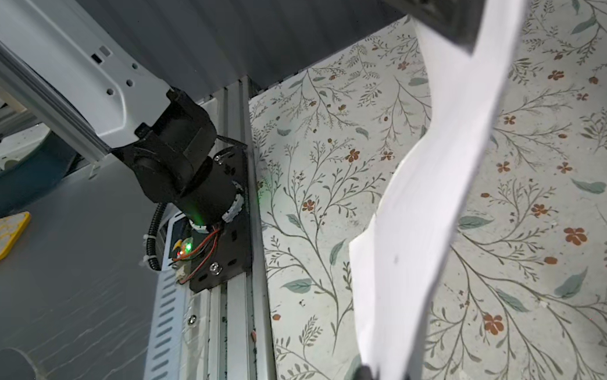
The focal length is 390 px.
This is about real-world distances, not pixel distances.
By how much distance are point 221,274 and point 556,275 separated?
32.3 centimetres

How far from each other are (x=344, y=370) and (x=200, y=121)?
268mm

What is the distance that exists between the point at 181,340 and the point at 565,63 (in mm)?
494

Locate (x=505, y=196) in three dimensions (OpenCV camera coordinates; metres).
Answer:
(0.188, 0.006, 0.335)

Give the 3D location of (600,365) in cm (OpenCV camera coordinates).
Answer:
(19.5, 10.8, 23.1)

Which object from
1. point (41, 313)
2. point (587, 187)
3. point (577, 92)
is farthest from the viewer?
point (41, 313)

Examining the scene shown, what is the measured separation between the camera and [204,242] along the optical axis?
480mm

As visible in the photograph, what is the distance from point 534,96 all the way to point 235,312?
381 mm

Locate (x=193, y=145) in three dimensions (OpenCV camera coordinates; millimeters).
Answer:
(-106, -44, 425)

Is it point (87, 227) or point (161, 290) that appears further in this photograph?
point (87, 227)

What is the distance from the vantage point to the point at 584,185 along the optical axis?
30.2 centimetres

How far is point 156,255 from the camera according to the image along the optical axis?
0.529m

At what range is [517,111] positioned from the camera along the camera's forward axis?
1.266 ft

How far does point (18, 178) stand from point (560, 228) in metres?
0.822

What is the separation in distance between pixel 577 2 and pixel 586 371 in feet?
1.429

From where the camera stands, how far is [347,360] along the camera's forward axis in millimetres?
326

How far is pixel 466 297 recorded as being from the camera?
30.4 cm

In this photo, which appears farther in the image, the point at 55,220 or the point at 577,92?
the point at 55,220

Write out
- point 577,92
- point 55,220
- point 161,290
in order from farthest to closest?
point 55,220
point 161,290
point 577,92

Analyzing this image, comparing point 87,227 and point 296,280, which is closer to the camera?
point 296,280

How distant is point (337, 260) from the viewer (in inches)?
15.31

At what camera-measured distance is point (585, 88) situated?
35.8cm

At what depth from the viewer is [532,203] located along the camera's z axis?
317 millimetres
